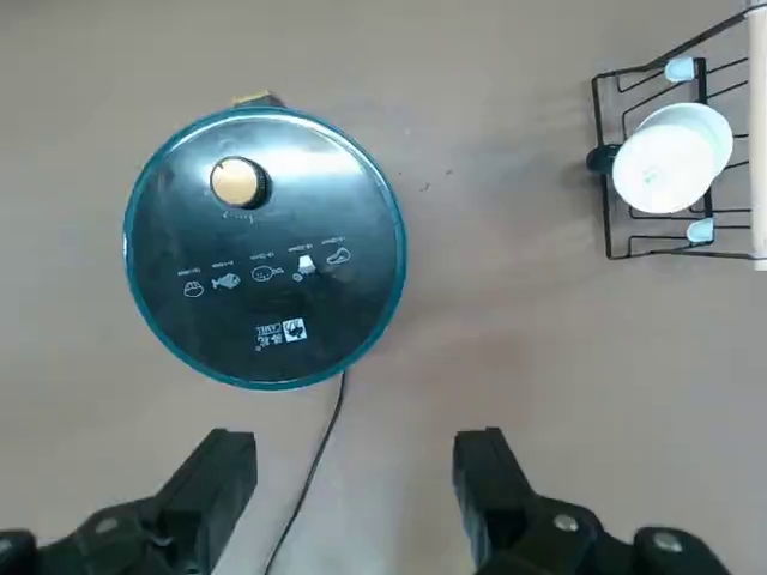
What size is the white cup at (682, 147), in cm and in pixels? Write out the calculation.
Real size ≈ 13.5 cm
Opposite edges: (630, 206), (716, 110)
Size in the image = √((716 - 630)² + (206 - 110)²) = 129 px
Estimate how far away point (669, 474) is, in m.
0.647
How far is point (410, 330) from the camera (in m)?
0.617
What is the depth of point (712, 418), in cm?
63.3
